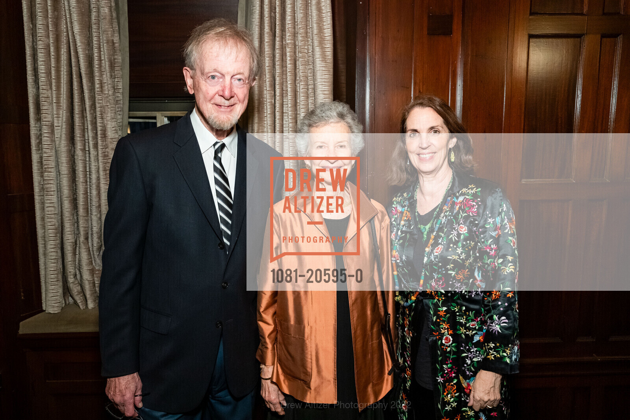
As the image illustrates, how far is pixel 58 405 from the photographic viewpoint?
2039mm

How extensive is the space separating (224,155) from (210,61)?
32cm

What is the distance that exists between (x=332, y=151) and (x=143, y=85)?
4.55ft

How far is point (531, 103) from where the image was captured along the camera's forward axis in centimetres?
192

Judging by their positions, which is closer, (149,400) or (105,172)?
(149,400)

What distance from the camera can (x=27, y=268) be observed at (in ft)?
6.58

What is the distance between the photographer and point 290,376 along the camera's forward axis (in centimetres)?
136

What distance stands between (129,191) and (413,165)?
1.04m

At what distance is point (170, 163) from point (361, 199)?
70 cm

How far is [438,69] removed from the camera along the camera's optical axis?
1.86m

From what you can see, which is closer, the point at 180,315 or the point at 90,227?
the point at 180,315

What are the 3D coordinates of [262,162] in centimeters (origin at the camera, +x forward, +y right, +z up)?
(146, -20, 18)

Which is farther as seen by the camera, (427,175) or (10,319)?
(10,319)

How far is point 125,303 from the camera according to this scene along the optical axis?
4.11 ft

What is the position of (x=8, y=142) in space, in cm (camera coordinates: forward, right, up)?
(189, -153, 34)

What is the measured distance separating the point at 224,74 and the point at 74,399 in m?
1.94

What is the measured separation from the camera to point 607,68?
1.92 m

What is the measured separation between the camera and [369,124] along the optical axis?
1896mm

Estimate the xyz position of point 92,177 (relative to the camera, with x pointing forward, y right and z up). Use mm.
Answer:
(2053, -1207, 176)

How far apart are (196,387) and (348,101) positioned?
1.52 metres

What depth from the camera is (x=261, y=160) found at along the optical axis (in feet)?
4.80
